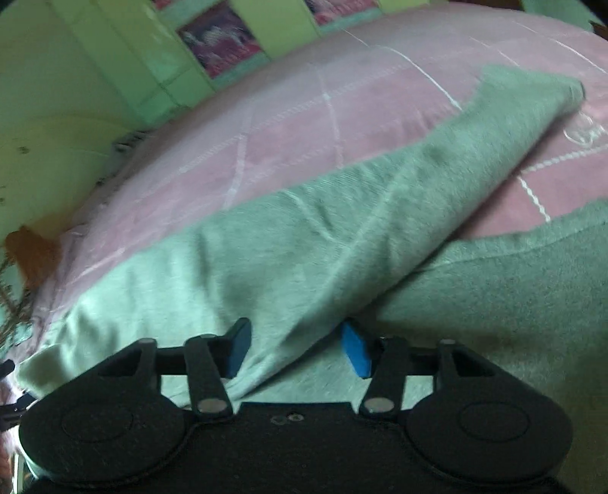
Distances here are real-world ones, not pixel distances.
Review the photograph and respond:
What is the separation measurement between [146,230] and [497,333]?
0.518 metres

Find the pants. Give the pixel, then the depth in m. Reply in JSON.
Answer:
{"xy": [304, 236], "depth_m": 0.209}

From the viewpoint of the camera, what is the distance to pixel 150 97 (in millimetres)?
1458

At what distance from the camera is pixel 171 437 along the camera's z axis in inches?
1.80

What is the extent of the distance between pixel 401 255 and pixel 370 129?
0.737ft

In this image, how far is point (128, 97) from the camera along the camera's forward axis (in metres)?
1.417

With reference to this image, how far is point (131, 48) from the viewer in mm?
1161

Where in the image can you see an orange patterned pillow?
(27,251)

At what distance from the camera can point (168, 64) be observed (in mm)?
1313

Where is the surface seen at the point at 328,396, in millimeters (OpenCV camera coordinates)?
(13, 69, 133)

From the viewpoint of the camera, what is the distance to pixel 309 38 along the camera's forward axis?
130.5 cm

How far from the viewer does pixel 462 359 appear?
8.0cm

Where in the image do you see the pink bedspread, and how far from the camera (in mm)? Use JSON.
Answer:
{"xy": [296, 114], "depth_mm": 432}

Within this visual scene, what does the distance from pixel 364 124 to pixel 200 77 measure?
163.7 centimetres

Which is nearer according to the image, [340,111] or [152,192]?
[340,111]

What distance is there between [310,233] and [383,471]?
7.01 inches

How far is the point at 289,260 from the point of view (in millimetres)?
202

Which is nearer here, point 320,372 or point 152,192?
point 320,372

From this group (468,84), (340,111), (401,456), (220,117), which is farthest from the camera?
(220,117)

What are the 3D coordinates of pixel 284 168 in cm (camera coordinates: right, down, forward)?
(-2.3, -11.5, 34.3)
